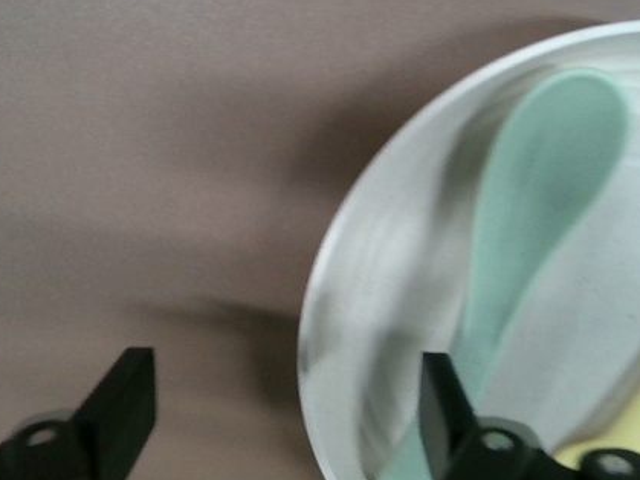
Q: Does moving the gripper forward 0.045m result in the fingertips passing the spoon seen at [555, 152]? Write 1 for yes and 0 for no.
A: 1
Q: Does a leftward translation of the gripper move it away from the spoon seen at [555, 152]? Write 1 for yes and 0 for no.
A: 1
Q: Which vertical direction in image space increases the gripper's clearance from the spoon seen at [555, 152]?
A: Down
